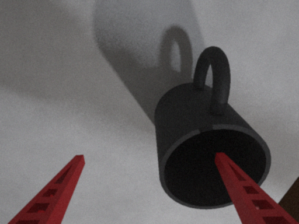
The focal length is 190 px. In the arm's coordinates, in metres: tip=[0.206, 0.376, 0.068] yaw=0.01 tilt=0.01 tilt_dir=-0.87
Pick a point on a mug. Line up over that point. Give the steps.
Mug: at (199, 151)
Spot straight below the gripper: (148, 100)
Error right in the picture ≈ 0.050 m
Error up in the picture ≈ -0.048 m
Picture right, in the arm's axes = (cos(yaw), sin(yaw)) = (cos(0.01), sin(0.01)) = (1.000, 0.010)
Picture up, in the arm's axes = (-sin(yaw), cos(yaw)) = (-0.010, 1.000)
Move = error right × picture right + error up × picture up = 0.050 × (1.000, 0.010) + (-0.048) × (-0.010, 1.000) = (0.050, -0.048) m
Target = tip + move = (0.206, 0.376) + (0.050, -0.048) = (0.256, 0.328) m
Length of the move = √(0.050² + (-0.048)²) = 0.069 m
Lined up already (within 0.02 m)? 0.069 ≥ 0.02, so no
